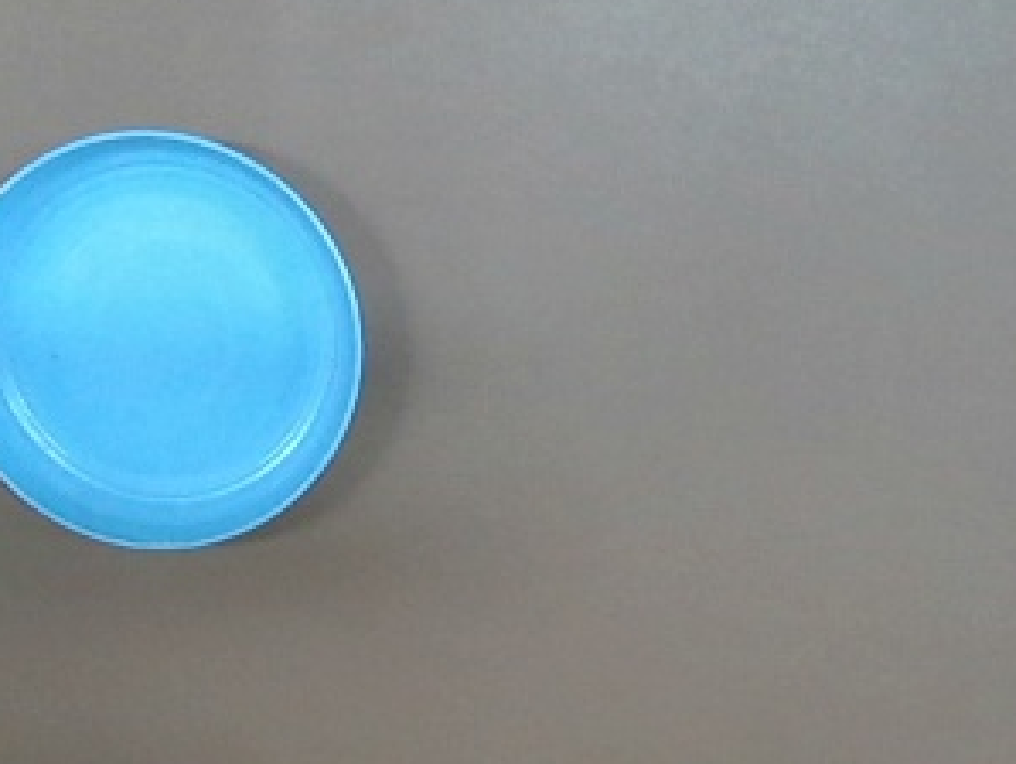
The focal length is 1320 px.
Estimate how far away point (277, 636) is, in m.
0.664
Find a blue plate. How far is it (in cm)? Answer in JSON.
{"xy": [151, 308], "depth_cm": 62.8}
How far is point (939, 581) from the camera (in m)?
0.654
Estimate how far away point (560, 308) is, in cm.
63.2
